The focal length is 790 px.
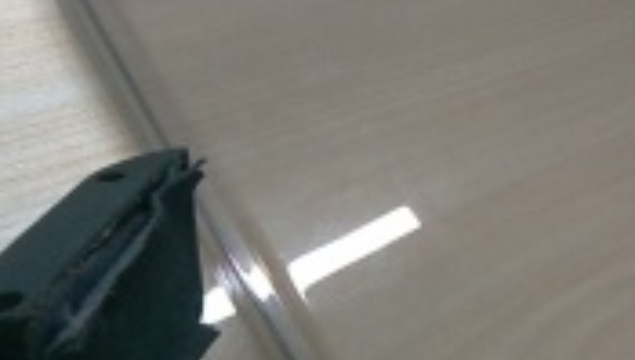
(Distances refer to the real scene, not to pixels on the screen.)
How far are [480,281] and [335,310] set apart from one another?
35 mm

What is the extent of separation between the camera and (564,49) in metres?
0.23

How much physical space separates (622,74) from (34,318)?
0.21 metres

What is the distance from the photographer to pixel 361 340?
0.16m

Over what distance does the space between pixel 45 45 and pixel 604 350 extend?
0.14 m

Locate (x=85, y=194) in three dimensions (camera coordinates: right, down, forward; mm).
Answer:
(-24, 1, 87)

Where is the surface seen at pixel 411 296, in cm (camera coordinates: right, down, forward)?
(2.1, 2.5, 16.8)

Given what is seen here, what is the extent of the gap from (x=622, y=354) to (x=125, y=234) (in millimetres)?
132

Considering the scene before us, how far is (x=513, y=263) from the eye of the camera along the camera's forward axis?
18.0 cm

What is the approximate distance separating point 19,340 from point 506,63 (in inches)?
6.94

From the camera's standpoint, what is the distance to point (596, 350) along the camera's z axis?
0.17m

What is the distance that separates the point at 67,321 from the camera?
71mm

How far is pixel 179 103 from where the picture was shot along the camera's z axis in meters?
0.18

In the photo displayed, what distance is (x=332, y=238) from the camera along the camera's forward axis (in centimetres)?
17.0

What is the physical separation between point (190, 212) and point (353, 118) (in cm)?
9.9

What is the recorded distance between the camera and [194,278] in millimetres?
97

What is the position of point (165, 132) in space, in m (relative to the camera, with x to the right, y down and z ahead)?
(-0.031, -0.010, 0.173)

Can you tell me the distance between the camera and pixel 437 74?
20.7 centimetres
